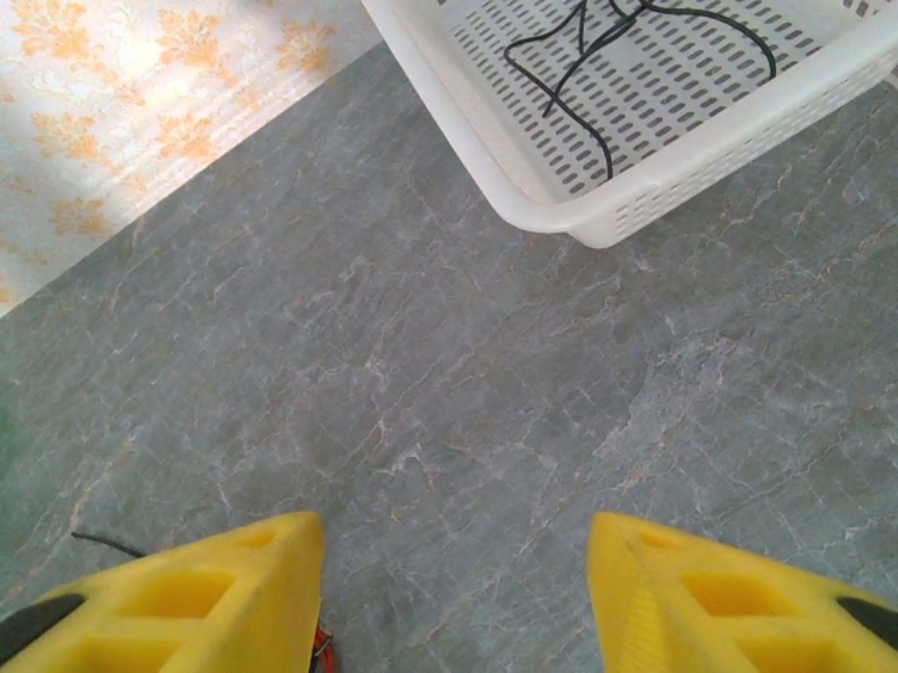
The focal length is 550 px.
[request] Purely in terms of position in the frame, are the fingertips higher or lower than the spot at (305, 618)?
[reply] higher
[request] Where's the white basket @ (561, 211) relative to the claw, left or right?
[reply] right
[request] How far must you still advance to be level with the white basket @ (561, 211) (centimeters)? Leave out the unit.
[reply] 17.2
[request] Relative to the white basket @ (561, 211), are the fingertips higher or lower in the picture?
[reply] lower
